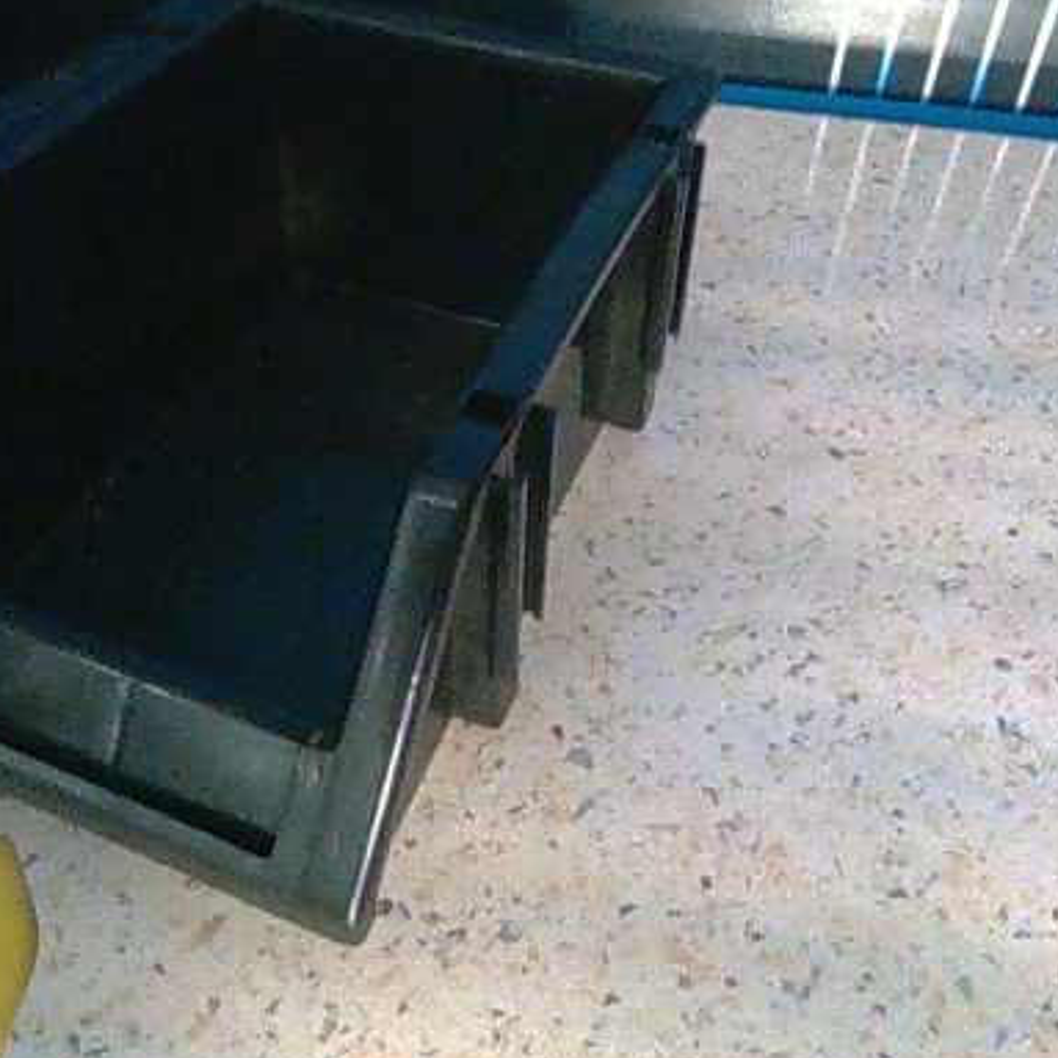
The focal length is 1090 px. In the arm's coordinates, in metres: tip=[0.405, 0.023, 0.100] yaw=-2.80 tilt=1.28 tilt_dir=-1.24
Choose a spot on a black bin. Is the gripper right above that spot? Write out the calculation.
Black bin: pixel (216, 451)
Spot straight below the gripper: below the picture
Offset right in the picture ≈ -0.076 m
Offset up in the picture ≈ 0.146 m
Picture right, in the arm's axes = (cos(yaw), sin(yaw)) = (cos(-2.80), sin(-2.80)) = (-0.942, -0.335)
Picture up, in the arm's axes = (-sin(yaw), cos(yaw)) = (0.335, -0.942)
Move = offset right × picture right + offset up × picture up = -0.076 × (-0.942, -0.335) + 0.146 × (0.335, -0.942) = (0.121, -0.112) m
Goal = tip + move = (0.405, 0.023) + (0.121, -0.112) = (0.526, -0.089) m
Distance to move = √(0.121² + (-0.112)²) = 0.165 m
Lined up (within 0.02 m)? 0.165 ≥ 0.02, so no
